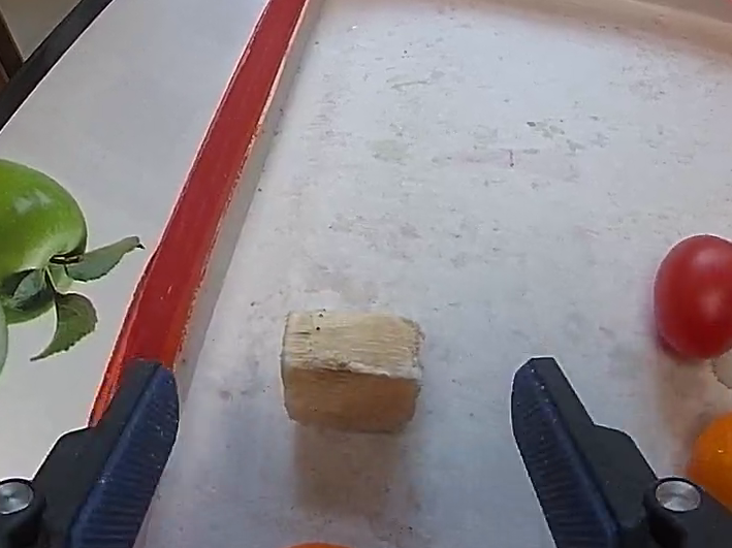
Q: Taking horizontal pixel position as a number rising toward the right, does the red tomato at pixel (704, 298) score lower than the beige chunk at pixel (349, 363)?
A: No
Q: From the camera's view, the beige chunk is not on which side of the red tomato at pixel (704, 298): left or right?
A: Right
